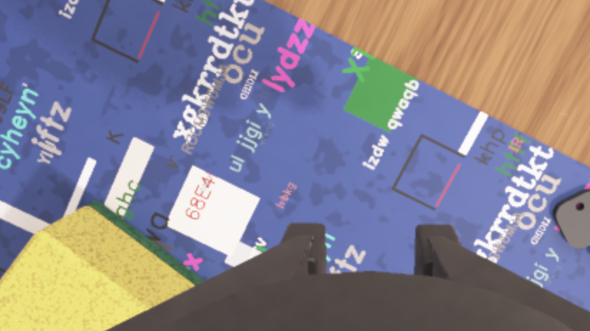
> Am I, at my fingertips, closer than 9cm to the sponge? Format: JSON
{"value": false}
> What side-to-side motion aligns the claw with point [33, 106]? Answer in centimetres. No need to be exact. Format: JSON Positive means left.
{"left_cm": 15}
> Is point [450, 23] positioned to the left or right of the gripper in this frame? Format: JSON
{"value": "right"}
